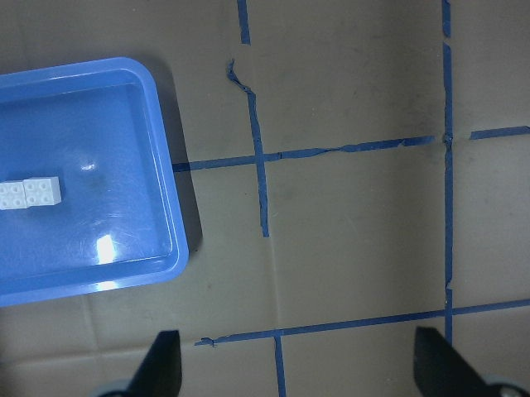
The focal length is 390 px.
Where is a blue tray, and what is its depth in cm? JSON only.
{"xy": [81, 123], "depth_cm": 45.7}
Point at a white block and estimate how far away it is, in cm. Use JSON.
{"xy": [12, 190], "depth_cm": 45.1}
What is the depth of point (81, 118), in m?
0.46
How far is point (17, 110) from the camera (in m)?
0.45
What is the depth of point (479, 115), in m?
0.47
